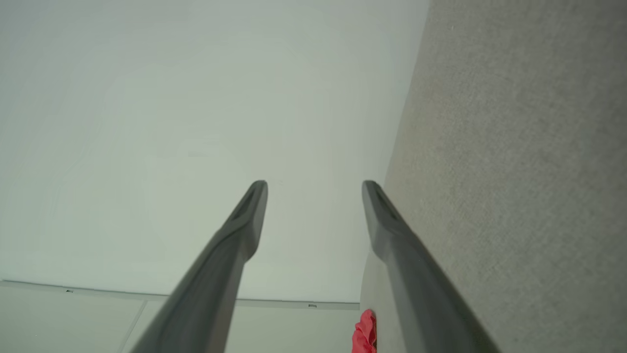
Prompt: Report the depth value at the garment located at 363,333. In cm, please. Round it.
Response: 51 centimeters

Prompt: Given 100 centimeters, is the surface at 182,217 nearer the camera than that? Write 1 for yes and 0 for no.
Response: 1

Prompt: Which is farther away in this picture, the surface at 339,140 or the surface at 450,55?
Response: The surface at 339,140

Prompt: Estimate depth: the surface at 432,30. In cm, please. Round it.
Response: 30 centimeters

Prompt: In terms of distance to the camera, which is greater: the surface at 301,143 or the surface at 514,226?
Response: The surface at 301,143

